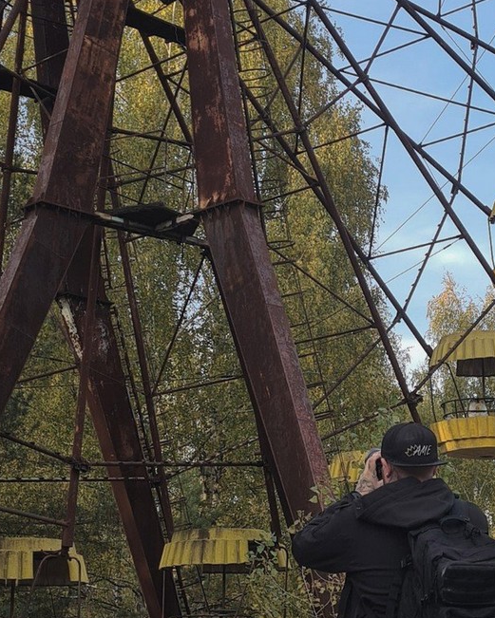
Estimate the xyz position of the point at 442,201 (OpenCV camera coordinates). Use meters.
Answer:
(2.64, -1.45, 17.96)

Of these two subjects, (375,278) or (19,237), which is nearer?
(19,237)

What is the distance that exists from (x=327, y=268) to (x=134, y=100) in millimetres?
5932

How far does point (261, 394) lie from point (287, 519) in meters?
2.35

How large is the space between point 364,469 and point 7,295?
29.8 feet

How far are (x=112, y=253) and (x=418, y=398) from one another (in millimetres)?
15389

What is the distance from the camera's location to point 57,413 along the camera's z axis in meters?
28.0

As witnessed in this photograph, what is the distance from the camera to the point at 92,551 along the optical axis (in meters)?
28.3

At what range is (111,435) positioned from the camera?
57.1 feet

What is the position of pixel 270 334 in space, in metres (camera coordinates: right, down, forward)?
(0.22, 0.25, 12.89)

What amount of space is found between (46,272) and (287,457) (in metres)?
3.15

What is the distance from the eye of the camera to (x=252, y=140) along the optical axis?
54.7 feet

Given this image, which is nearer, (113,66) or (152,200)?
(113,66)

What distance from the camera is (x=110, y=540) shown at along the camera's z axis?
93.8 ft

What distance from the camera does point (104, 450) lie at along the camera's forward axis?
1767 centimetres

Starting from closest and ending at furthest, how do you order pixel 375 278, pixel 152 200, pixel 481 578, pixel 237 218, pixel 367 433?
pixel 481 578 → pixel 237 218 → pixel 375 278 → pixel 367 433 → pixel 152 200

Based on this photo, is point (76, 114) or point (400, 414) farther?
point (400, 414)

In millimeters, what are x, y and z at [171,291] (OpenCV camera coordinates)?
(-1684, -373, 29734)

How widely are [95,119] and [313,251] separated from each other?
16695 mm

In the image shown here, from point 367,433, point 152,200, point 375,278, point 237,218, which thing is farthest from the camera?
point 152,200

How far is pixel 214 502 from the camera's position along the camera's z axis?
28309mm

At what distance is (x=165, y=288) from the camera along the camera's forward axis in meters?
29.6

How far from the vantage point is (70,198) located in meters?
13.8
